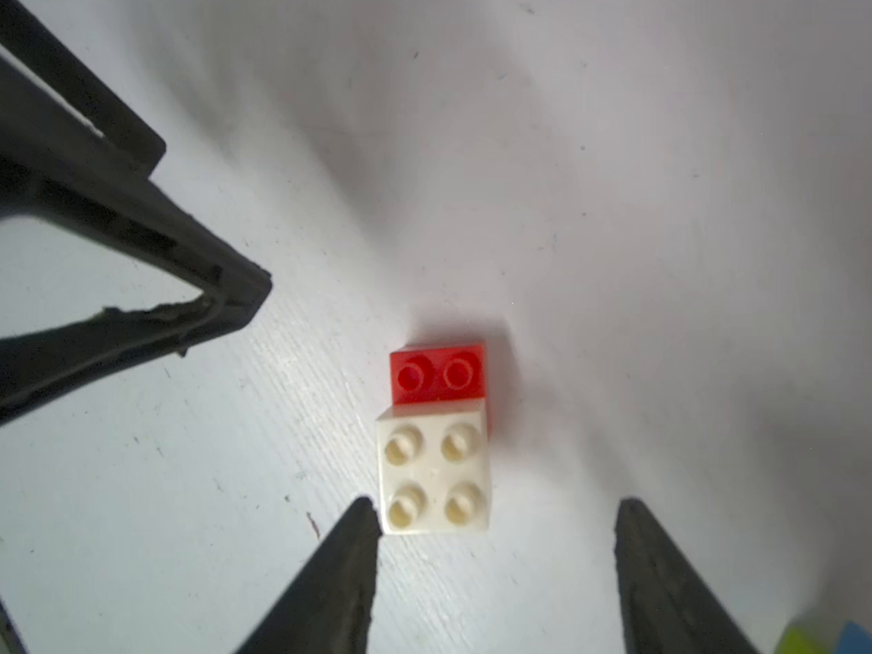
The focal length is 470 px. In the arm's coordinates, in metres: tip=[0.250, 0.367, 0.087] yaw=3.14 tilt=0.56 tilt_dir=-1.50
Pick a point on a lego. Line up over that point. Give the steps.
Lego: pixel (432, 435)
Spot straight below the gripper: (494, 459)
Error right in the image ~ -0.018 m
Error up in the image ~ 0.007 m
Image right, in the arm's axes = (cos(yaw), sin(yaw)) = (cos(3.14), sin(3.14)) = (-1.000, 0.002)
Image up, in the arm's axes = (-sin(yaw), cos(yaw)) = (-0.002, -1.000)
Move = error right * image right + error up * image up = -0.018 * (-1.000, 0.002) + 0.007 * (-0.002, -1.000) = (0.018, -0.007) m
Target = tip + move = (0.250, 0.367) + (0.018, -0.007) = (0.268, 0.360) m
Length of the move = sqrt(0.018**2 + (-0.007)**2) = 0.019 m
Lined up already (within 0.02 m)? 0.019 < 0.02, so yes
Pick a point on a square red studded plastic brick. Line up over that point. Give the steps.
Square red studded plastic brick: pixel (441, 374)
Spot straight below the gripper: (494, 459)
Error right in the image ~ -0.019 m
Error up in the image ~ 0.021 m
Image right, in the arm's axes = (cos(yaw), sin(yaw)) = (cos(3.14), sin(3.14)) = (-1.000, 0.002)
Image up, in the arm's axes = (-sin(yaw), cos(yaw)) = (-0.002, -1.000)
Move = error right * image right + error up * image up = -0.019 * (-1.000, 0.002) + 0.021 * (-0.002, -1.000) = (0.019, -0.021) m
Target = tip + move = (0.250, 0.367) + (0.019, -0.021) = (0.269, 0.346) m
Length of the move = sqrt(0.019**2 + (-0.021)**2) = 0.028 m
Lined up already (within 0.02 m)? 0.028 >= 0.02, so no
